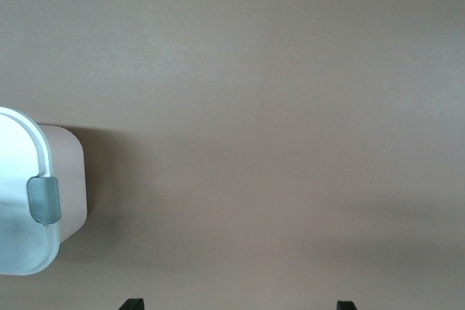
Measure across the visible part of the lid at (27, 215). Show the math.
True span ≈ 22.7 cm
Endpoints: (27, 117), (27, 274)
Span in pixels = 274 - 117 = 157 px
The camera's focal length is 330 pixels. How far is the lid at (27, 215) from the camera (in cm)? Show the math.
Distance from the camera = focal length × true span / span in pixels = 330 × 22.7 / 157 = 47.7 cm
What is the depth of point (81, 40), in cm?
54.8
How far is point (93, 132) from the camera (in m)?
0.58
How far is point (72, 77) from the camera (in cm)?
56.2
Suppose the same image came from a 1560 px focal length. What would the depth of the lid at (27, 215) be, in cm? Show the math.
Distance from the camera = focal length × true span / span in pixels = 1560 × 22.7 / 157 = 225.6 cm
